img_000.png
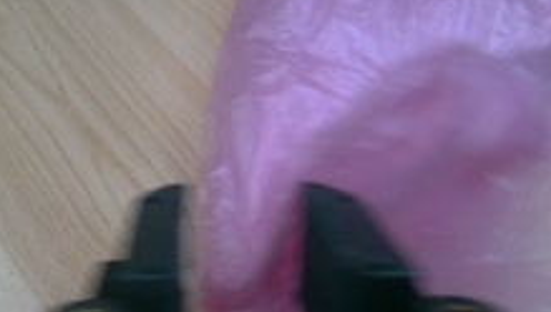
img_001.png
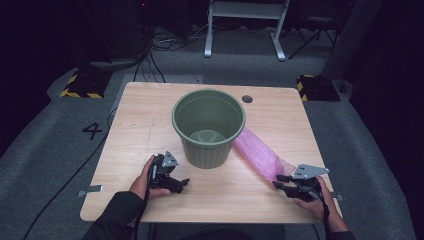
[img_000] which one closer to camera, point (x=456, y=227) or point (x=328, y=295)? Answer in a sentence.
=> Comparing point (x=456, y=227) with point (x=328, y=295), the nearer to the camera is point (x=328, y=295).
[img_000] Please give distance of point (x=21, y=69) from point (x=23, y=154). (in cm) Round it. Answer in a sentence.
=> A straight line from point (x=21, y=69) to point (x=23, y=154) would be 3 cm long.
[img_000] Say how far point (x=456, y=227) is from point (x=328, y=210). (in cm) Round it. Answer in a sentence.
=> The direct distance between point (x=456, y=227) and point (x=328, y=210) works out to 6 cm.
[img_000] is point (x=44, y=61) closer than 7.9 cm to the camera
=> no
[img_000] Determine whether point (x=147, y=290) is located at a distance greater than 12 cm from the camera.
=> no
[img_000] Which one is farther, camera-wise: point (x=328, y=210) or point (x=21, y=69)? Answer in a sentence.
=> Of the pair point (x=328, y=210) and point (x=21, y=69), the one farther out is point (x=21, y=69).
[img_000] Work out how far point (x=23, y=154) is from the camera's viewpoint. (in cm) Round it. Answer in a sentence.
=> By my estimate, point (x=23, y=154) is 15 cm from the camera.
